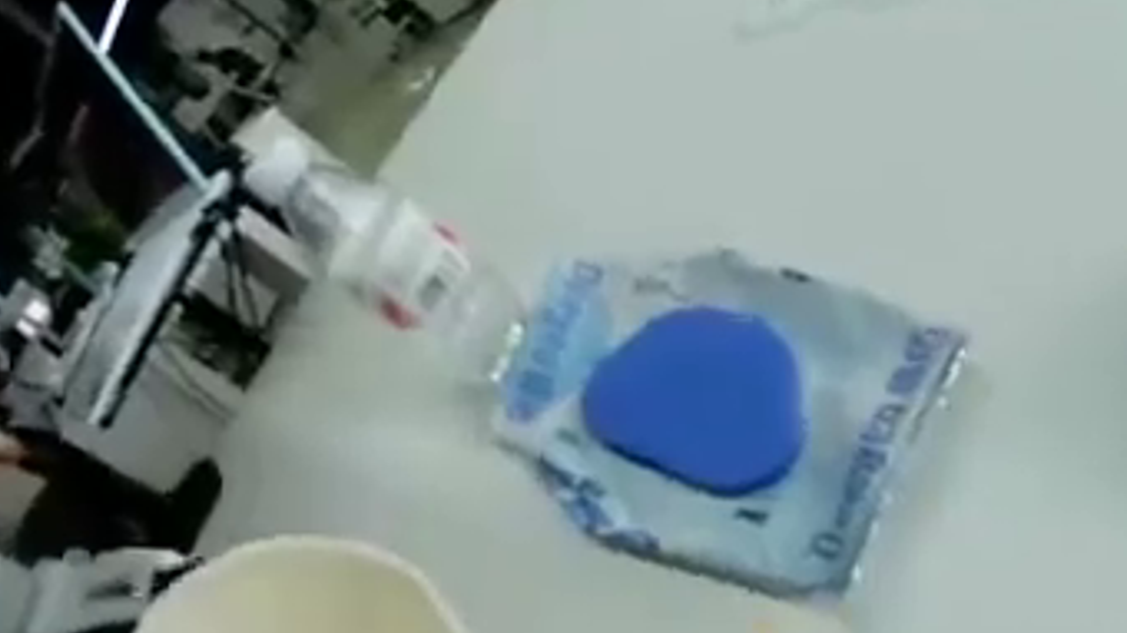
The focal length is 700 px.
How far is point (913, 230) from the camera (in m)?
0.238
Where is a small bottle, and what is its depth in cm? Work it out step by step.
Pixel: (379, 246)
Edges: (355, 297), (421, 210)
Size in the image = √((421 − 355)² + (297 − 210)²) = 109 px
True size ≈ 5.4 cm
Depth = focal length × true size ÷ size in the image = 700 × 5.4 ÷ 109 = 34.7 cm
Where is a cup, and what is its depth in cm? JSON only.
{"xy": [290, 628], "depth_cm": 13.4}
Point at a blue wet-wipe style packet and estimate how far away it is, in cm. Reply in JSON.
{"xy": [873, 362], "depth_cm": 21.6}
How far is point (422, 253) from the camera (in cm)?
33.5
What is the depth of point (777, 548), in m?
0.211
